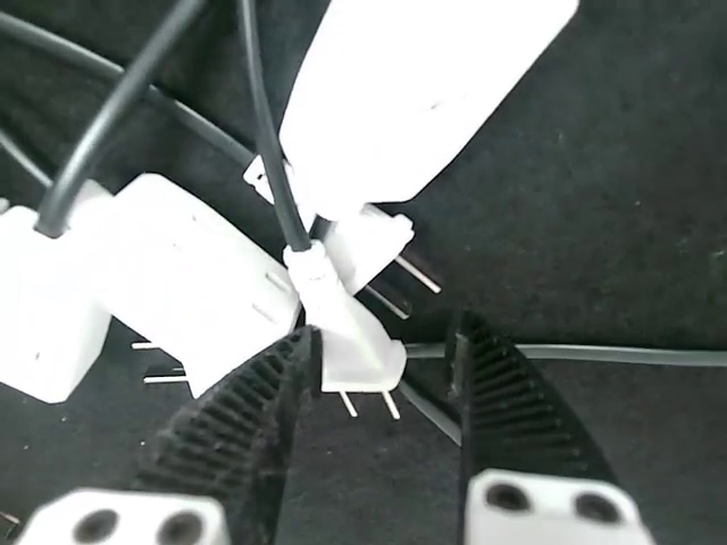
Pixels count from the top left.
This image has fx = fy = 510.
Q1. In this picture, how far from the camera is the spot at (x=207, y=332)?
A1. 13.2cm

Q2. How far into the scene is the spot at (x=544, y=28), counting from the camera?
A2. 9.1cm

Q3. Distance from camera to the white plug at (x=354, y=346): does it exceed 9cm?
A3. yes

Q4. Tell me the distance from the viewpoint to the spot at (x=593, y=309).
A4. 13.7cm

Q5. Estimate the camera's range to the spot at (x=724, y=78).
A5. 10.6cm

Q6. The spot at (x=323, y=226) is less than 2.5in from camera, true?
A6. no

